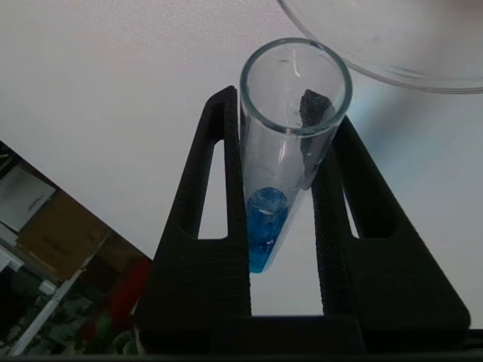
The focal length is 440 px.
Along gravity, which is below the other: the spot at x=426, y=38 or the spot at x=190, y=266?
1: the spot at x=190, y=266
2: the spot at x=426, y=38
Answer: 2
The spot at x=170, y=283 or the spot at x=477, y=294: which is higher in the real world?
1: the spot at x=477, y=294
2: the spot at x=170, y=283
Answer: 2
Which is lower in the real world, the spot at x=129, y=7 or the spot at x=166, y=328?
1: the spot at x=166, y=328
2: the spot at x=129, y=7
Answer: 2
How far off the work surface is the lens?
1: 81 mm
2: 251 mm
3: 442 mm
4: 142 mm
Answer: 4
